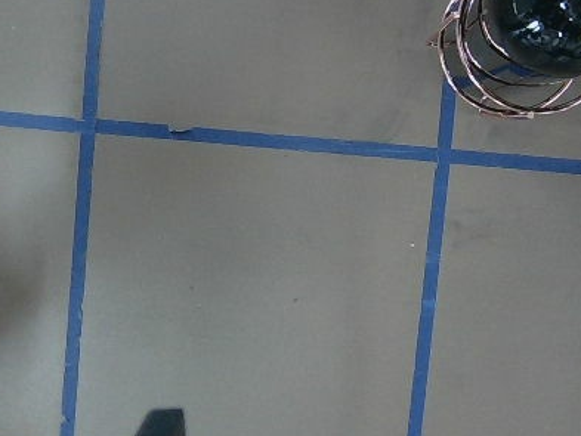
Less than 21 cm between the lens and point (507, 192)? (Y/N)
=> N.
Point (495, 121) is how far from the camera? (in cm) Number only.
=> 45.5
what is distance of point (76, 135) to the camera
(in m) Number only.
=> 0.478
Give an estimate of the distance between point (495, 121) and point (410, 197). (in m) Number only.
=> 0.078
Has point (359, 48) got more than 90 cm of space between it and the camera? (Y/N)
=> N.
